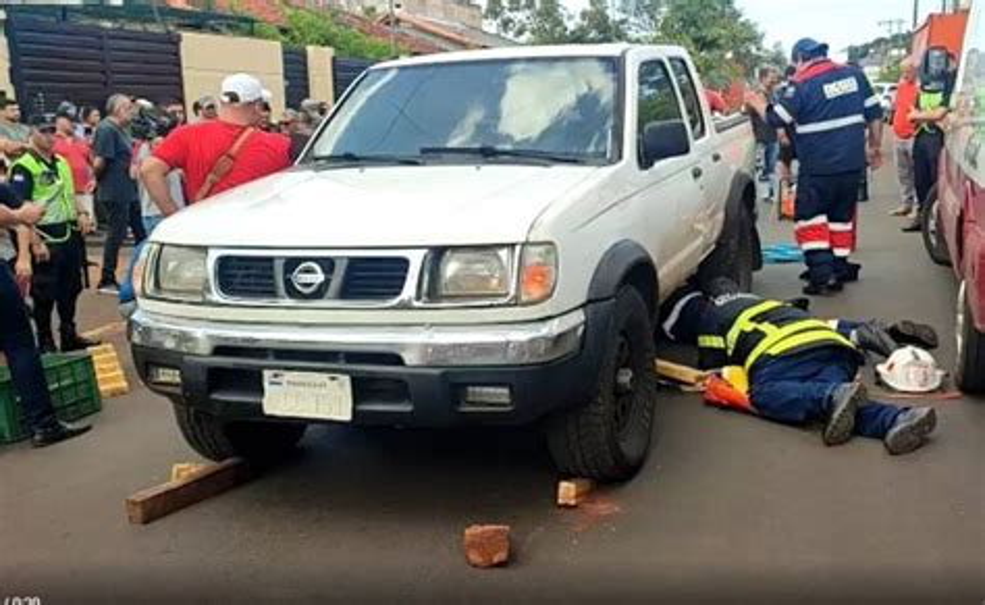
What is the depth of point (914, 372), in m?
5.422
